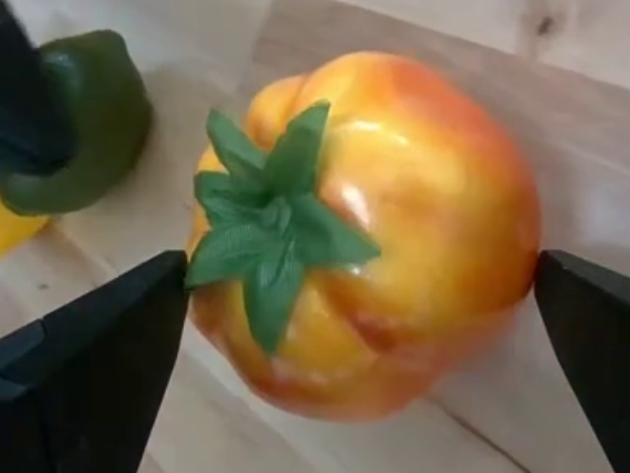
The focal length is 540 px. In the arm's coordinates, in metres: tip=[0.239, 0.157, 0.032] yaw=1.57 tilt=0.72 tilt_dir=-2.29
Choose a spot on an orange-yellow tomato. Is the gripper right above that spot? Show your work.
Orange-yellow tomato: at (376, 275)
Going straight down, the gripper lands at: (377, 279)
Error right in the picture ≈ 0.007 m
Error up in the picture ≈ 0.001 m
Picture right, in the arm's axes = (cos(yaw), sin(yaw)) = (cos(1.57), sin(1.57)) = (0.001, 1.000)
Picture up, in the arm's axes = (-sin(yaw), cos(yaw)) = (-1.000, 0.001)
Move = error right * picture right + error up * picture up = 0.007 * (0.001, 1.000) + 0.001 * (-1.000, 0.001) = (-0.001, 0.007) m
Target = tip + move = (0.239, 0.157) + (-0.001, 0.007) = (0.238, 0.164) m
Distance to move = sqrt((-0.001)^2 + 0.007^2) = 0.007 m
Lined up (within 0.02 m)? 0.007 < 0.02, so yes
